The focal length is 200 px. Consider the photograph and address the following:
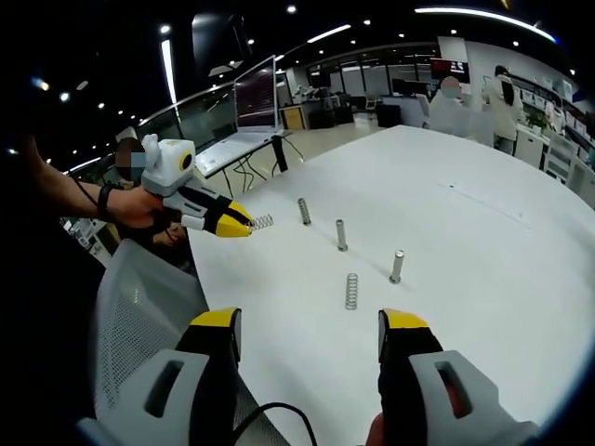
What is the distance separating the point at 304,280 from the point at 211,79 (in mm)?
6468

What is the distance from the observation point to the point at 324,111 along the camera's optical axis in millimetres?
4448

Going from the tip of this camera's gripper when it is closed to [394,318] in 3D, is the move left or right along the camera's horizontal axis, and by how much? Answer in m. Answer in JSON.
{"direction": "right", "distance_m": 0.042}

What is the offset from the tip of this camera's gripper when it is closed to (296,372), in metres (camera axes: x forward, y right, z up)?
(0.062, -0.015, -0.111)

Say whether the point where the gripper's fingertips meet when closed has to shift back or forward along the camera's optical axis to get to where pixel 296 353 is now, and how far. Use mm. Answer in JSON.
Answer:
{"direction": "forward", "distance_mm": 82}

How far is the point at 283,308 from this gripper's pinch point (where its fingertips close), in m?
0.155

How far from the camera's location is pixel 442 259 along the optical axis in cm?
25.8

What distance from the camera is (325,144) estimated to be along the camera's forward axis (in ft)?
11.255

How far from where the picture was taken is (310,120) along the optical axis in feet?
15.060

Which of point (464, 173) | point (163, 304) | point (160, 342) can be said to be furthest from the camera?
point (464, 173)

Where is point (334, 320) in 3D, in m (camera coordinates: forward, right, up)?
(0.235, 0.038, -0.121)

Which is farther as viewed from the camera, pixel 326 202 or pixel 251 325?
pixel 326 202

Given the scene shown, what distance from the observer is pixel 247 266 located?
0.348m

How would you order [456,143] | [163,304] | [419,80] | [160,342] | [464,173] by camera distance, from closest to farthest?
1. [160,342]
2. [163,304]
3. [464,173]
4. [456,143]
5. [419,80]

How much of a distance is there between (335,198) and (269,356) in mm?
363

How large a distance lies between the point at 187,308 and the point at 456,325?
41.1 centimetres

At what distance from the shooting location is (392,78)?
3.772 meters

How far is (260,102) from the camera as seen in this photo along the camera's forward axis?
524 millimetres

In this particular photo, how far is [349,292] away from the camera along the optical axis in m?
0.261

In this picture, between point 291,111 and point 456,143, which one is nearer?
point 456,143

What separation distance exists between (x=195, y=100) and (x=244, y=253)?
6.219m

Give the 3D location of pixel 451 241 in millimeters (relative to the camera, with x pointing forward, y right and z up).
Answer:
(279, 260, -25)

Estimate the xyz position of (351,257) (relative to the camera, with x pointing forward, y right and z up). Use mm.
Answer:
(312, 76, -50)

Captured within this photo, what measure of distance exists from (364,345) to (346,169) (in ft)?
1.634

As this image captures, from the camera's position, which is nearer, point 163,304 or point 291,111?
point 163,304

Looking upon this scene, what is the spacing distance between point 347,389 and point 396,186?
17.50 inches

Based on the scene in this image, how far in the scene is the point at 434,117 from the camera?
0.884 meters
